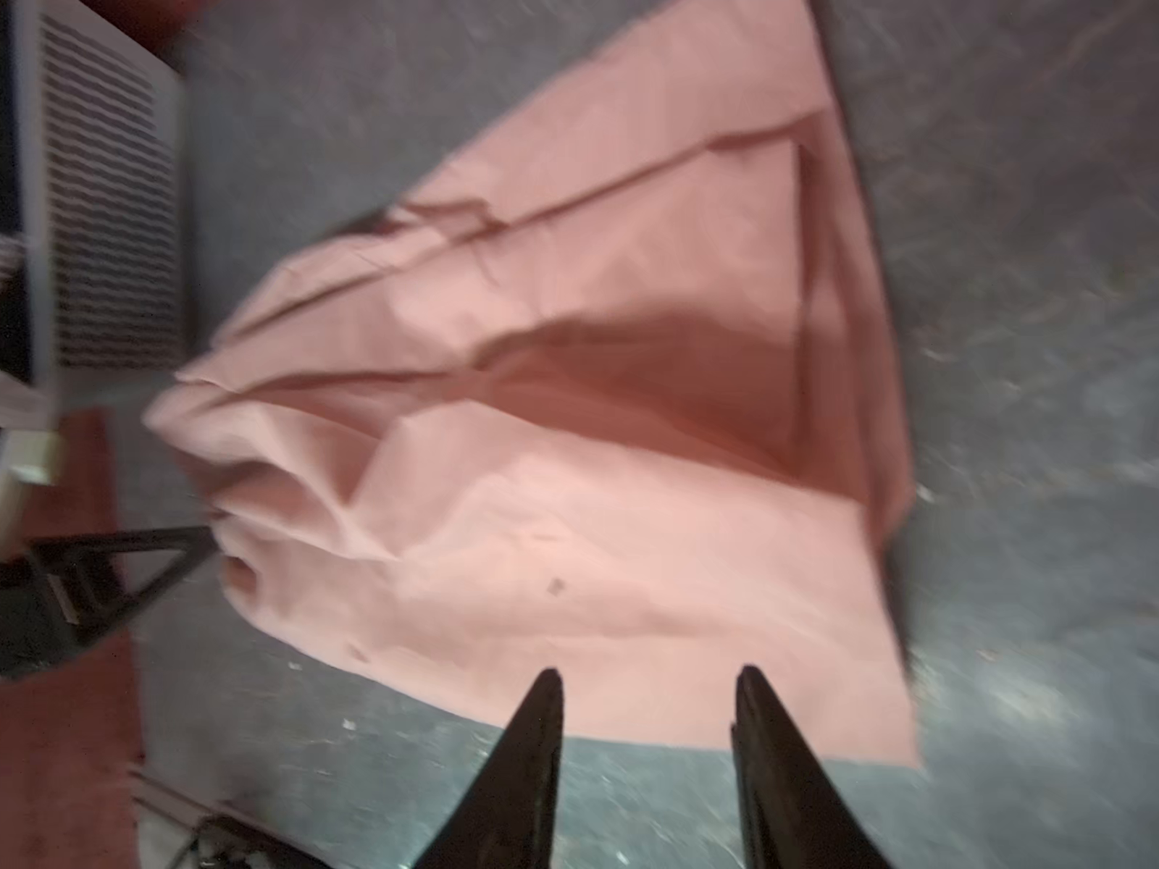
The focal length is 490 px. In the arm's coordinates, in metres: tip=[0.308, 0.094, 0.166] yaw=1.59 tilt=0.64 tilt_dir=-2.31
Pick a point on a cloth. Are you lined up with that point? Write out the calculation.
Cloth: pixel (536, 426)
Going straight down, the gripper lands at: (756, 561)
Error right in the picture ≈ -0.083 m
Error up in the picture ≈ 0.045 m
Picture right, in the arm's axes = (cos(yaw), sin(yaw)) = (cos(1.59), sin(1.59)) = (-0.019, 1.000)
Picture up, in the arm's axes = (-sin(yaw), cos(yaw)) = (-1.000, -0.019)
Move = error right × picture right + error up × picture up = -0.083 × (-0.019, 1.000) + 0.045 × (-1.000, -0.019) = (-0.043, -0.084) m
New position = tip + move = (0.308, 0.094) + (-0.043, -0.084) = (0.265, 0.010) m
Distance to move = √((-0.043)² + (-0.084)²) = 0.094 m
Lined up (within 0.02 m)? 0.094 ≥ 0.02, so no
